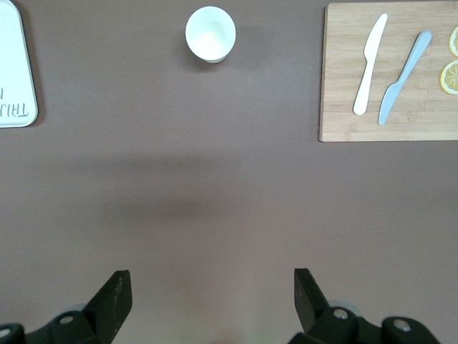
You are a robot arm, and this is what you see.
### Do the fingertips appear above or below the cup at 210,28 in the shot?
below

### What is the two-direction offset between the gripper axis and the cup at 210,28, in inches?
left by 0.8, up by 10.6

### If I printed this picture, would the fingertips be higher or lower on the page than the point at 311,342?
higher

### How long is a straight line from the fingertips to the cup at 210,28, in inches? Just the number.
17.1

